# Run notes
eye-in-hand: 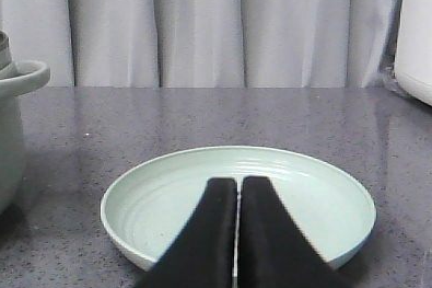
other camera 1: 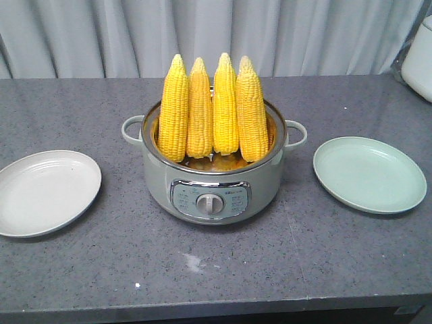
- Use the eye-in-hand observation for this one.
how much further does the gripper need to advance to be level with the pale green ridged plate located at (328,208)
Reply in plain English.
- Approximately 25.2 centimeters.
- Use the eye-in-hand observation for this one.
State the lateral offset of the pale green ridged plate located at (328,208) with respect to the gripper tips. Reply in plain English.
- It comes to 7.1 centimeters right.
